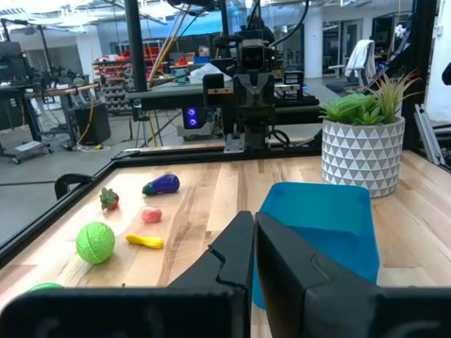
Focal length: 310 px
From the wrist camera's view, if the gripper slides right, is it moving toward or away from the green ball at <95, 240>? away from
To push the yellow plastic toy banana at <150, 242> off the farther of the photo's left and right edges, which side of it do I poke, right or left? left
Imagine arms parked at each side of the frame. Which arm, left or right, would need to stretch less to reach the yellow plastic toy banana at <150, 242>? left
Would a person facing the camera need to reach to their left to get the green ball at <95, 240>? no
